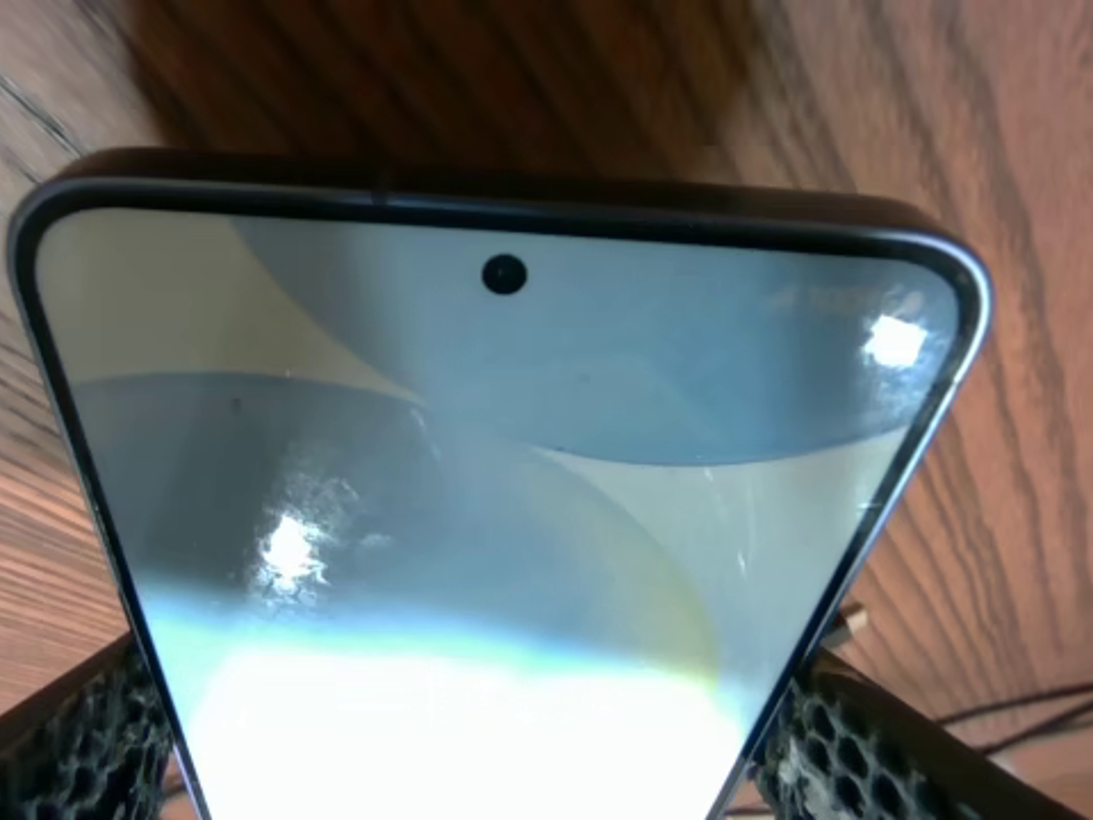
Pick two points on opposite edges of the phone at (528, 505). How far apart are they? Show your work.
Real size ≈ 7.6 cm
Opposite edges: (81, 476), (878, 529)
Size in pixels = sqrt((878 - 81)^2 + (529 - 476)^2) = 799 px
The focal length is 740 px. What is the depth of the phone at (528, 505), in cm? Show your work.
Depth = focal length * real size / size in pixels = 740 * 7.6 / 799 = 7.0 cm
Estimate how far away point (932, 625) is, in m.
0.243
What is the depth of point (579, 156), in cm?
8.0
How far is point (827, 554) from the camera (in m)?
0.073
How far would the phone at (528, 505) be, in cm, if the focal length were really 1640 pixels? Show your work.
Depth = focal length * real size / size in pixels = 1640 * 7.6 / 799 = 15.6 cm
